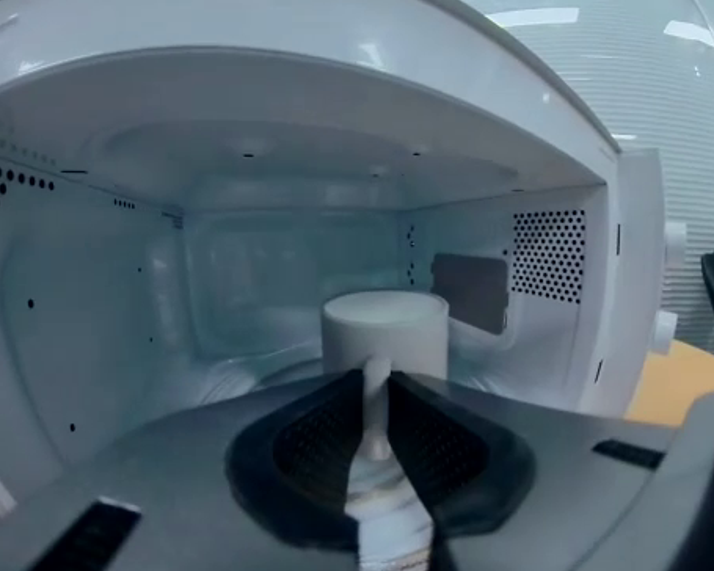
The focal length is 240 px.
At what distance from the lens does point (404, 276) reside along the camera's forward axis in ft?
1.09

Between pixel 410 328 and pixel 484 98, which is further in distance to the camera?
pixel 410 328

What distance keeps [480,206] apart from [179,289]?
31.9 cm

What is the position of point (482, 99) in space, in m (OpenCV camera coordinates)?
(0.034, -0.050, 0.048)

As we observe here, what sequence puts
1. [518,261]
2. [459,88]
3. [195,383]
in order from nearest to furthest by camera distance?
1. [459,88]
2. [518,261]
3. [195,383]

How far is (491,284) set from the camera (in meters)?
0.20

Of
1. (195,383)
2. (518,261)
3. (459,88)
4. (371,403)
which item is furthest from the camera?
(195,383)

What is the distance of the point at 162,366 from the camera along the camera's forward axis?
18.6cm

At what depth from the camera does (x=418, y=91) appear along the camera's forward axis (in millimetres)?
55

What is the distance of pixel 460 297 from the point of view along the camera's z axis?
0.23 metres

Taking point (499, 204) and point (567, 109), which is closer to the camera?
point (567, 109)

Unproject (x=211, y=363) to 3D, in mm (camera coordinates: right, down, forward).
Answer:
(-166, 91, 246)

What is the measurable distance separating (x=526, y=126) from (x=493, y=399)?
95mm

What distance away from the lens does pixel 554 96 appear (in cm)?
5.6

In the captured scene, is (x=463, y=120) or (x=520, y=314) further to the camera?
(x=520, y=314)

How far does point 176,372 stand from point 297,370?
4.82 inches

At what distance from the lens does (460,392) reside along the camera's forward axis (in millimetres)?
84

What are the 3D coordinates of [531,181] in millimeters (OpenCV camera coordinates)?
(106, -62, 115)

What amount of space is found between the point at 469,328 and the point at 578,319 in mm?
108

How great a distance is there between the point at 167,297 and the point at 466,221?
0.31 m

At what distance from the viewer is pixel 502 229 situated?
0.575 feet

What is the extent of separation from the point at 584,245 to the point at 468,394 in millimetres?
127

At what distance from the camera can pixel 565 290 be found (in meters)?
0.13
